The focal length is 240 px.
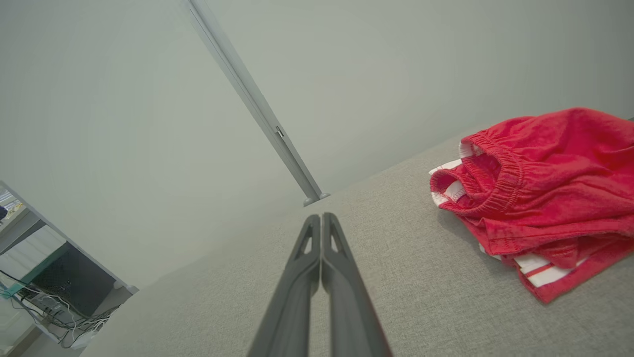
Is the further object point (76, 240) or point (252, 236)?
point (76, 240)

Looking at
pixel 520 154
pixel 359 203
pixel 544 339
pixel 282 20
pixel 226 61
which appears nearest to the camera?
pixel 544 339

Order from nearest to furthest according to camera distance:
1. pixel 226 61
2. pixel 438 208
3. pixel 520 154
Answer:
pixel 520 154 → pixel 438 208 → pixel 226 61

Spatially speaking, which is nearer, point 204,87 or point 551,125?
point 551,125

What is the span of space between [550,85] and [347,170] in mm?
595

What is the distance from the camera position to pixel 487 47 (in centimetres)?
59.8

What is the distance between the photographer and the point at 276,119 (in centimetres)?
72.6

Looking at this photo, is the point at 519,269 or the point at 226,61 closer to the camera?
the point at 519,269

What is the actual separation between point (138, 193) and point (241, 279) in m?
0.731

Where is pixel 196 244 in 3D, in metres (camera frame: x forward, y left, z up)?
(0.994, 0.485, -0.195)

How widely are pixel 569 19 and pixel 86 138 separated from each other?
142.8cm

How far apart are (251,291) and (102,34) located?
2.674 ft

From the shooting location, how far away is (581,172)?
0.181 metres

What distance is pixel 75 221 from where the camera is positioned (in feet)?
3.181

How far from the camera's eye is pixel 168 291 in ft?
1.727

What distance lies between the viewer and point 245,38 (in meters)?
0.626

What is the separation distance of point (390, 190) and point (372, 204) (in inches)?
1.62

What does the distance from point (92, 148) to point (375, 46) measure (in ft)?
3.130

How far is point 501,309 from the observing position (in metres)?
0.188

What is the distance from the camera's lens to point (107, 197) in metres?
0.905

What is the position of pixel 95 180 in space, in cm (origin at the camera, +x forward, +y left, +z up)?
(87.1, 80.0, 5.7)

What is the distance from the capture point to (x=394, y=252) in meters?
0.284

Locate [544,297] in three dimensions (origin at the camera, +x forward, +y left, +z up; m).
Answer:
(0.173, -0.170, -0.075)
